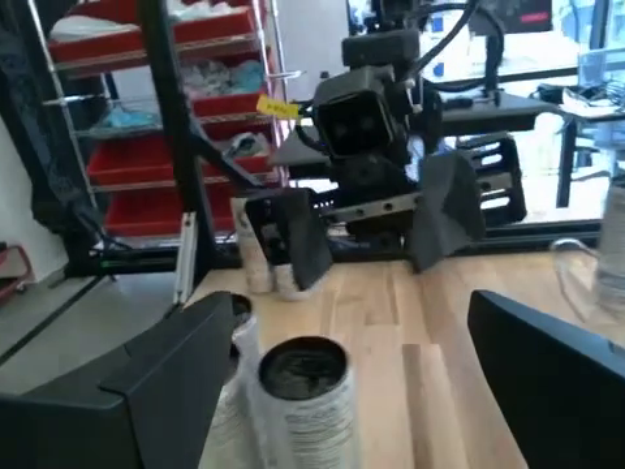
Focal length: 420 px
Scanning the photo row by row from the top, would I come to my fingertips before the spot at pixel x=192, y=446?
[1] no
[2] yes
2
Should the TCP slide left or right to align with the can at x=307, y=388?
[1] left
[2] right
1
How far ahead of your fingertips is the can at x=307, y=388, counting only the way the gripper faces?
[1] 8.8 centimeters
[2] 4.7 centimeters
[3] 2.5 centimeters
1
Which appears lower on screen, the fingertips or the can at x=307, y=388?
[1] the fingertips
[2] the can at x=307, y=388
2
